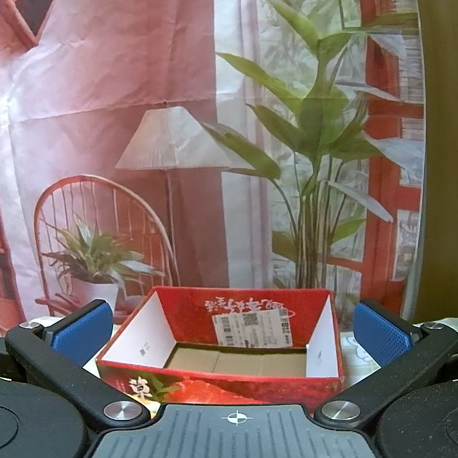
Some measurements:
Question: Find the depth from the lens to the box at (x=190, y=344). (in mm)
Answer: approx. 652 millimeters

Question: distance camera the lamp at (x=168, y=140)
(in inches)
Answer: approx. 27.9 inches

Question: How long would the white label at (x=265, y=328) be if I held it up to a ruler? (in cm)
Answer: approx. 13.0 centimeters

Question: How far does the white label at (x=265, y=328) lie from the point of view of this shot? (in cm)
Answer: approx. 61.4 centimeters

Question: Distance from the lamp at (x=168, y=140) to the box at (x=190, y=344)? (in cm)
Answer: approx. 39.0 centimeters

